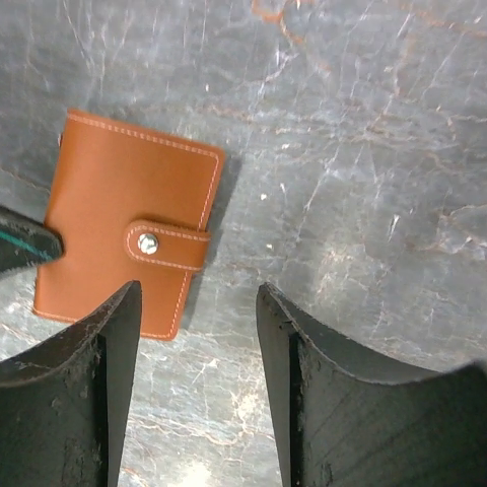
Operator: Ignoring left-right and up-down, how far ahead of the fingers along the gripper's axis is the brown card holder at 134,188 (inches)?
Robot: Roughly 2 inches.
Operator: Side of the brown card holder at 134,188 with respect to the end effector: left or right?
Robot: Left.
